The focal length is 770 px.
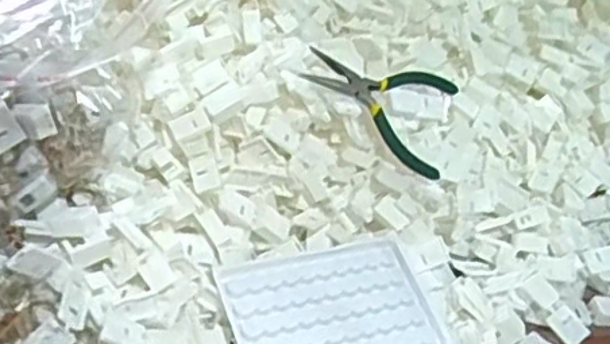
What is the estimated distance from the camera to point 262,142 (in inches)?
21.42

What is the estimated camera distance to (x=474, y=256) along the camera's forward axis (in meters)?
0.562

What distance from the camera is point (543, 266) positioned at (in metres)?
0.543

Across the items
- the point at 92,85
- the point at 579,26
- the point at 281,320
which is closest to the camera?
the point at 281,320

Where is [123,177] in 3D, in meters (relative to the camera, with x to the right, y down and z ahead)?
(-0.125, 0.004, 0.544)

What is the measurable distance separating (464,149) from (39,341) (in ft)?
1.111

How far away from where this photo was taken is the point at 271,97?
55.1 centimetres

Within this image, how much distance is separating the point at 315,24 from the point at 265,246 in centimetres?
21.0

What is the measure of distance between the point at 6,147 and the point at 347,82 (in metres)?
0.235

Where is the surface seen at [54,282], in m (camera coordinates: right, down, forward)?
(-0.149, 0.066, 0.471)

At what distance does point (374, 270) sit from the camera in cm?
51.3

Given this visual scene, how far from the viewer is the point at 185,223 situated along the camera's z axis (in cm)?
53.7

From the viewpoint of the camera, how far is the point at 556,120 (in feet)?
2.055

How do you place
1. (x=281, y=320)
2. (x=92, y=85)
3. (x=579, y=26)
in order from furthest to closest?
(x=579, y=26) → (x=92, y=85) → (x=281, y=320)

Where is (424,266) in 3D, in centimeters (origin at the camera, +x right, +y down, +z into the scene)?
(8.3, 6.5, 53.0)

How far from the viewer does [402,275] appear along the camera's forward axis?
0.513 meters

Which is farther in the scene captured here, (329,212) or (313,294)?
(329,212)

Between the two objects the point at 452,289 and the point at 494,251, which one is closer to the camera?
the point at 452,289

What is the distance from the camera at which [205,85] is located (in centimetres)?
55.7

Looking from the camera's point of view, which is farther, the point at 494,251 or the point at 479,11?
the point at 479,11

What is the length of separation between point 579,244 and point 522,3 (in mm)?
229

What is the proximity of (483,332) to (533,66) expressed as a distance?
26.0cm

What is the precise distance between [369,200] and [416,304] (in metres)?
0.107
